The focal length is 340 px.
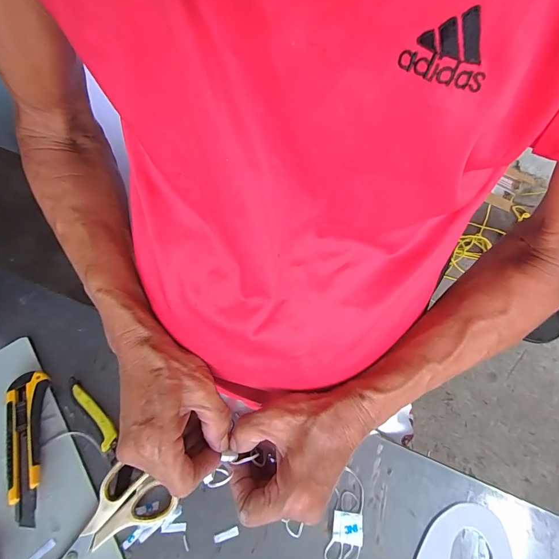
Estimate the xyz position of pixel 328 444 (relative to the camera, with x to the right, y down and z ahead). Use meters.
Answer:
(0.037, 0.124, 0.262)

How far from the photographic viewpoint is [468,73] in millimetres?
130

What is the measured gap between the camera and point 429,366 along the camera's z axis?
0.277 metres

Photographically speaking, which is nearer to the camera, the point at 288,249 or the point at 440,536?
the point at 288,249

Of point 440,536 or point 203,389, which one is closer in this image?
point 203,389

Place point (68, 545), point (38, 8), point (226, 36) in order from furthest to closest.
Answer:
point (68, 545) → point (38, 8) → point (226, 36)

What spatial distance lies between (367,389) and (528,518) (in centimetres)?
27.9

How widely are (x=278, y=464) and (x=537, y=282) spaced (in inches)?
9.87

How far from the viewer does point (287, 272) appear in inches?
9.24

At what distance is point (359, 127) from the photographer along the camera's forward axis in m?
0.156

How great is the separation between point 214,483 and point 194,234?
198 millimetres

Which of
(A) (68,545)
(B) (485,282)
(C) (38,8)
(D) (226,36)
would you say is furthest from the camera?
(A) (68,545)

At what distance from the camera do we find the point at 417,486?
0.394 meters

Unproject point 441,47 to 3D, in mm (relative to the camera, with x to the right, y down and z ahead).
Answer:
(61, -87, 124)

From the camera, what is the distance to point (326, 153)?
0.171 m

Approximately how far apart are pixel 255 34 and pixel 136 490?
1.402ft

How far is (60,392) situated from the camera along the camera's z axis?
435mm

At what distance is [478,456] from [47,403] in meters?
1.185

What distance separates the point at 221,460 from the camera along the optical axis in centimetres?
28.9

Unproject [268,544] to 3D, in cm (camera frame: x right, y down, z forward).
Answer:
(-1.1, 27.3, 36.7)

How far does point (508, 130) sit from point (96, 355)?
0.498m

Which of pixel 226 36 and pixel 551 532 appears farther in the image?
pixel 551 532

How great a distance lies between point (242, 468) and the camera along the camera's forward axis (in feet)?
0.930
